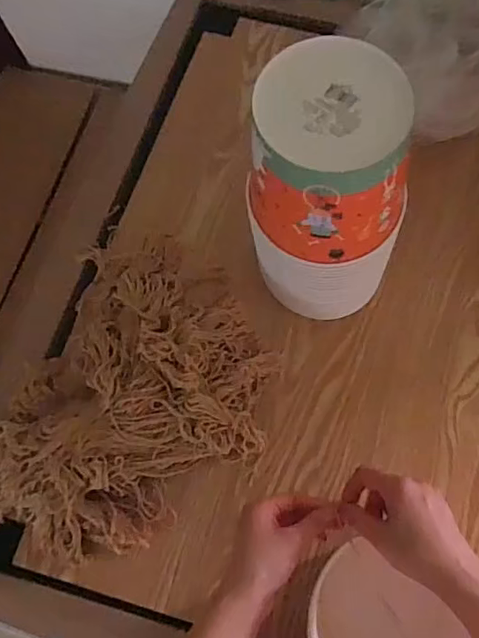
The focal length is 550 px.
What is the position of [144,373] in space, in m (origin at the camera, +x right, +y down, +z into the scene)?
(-0.098, 0.058, 0.598)

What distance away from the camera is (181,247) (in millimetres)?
723

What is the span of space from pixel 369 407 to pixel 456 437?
0.346 ft

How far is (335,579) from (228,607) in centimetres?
17.3

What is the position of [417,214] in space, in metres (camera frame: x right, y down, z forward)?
(0.233, -0.136, 0.704)

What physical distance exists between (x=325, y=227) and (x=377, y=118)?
0.327ft

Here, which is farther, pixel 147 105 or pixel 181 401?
pixel 147 105

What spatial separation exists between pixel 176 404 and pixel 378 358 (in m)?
0.24

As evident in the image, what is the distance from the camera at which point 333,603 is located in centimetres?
54.4

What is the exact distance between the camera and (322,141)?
0.44 metres

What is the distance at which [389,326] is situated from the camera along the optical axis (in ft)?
2.16

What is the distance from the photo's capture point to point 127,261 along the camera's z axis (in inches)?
28.22

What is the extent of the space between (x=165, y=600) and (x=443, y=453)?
13.56 inches

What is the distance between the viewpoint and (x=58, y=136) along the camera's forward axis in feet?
3.99

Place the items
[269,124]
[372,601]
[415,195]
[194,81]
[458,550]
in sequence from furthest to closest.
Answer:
[194,81] > [415,195] > [372,601] > [269,124] > [458,550]

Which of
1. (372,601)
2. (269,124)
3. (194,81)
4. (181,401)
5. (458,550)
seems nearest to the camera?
(458,550)

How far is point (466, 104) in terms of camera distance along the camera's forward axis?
716 millimetres

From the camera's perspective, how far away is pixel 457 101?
2.338 ft

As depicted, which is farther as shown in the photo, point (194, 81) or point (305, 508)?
point (194, 81)

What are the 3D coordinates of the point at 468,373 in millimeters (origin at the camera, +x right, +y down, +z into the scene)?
(275, 66, 630)

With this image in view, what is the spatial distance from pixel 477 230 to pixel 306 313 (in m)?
0.26

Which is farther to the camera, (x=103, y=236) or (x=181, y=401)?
(x=103, y=236)

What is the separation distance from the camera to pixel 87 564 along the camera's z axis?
0.60 metres
